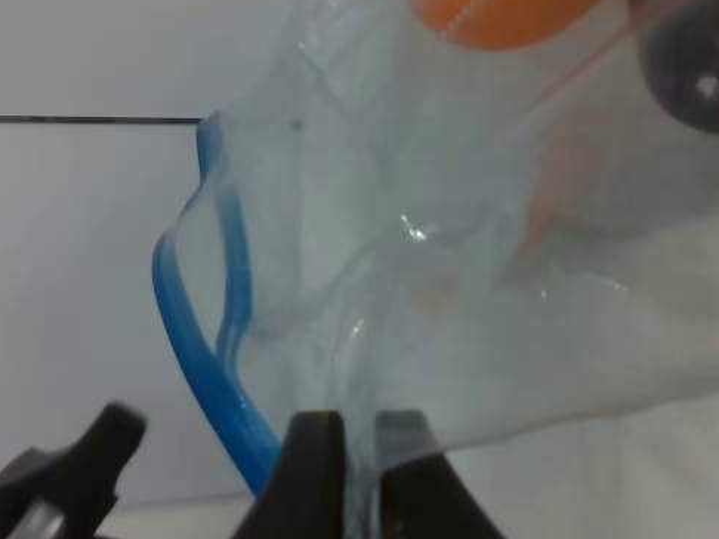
[request] Please tell me the depth of point [15, 119] as seen from the camera.
[reply] 52.6 centimeters
[request] what's the real distance point [224, 57] to point [15, 119]
[reply] 13.0 centimeters
[request] Need depth of point [224, 57] from the camera.
[reply] 54.6 centimeters
[request] In this picture, how far from the camera is point [164, 521]?
[reply] 58.3 centimeters
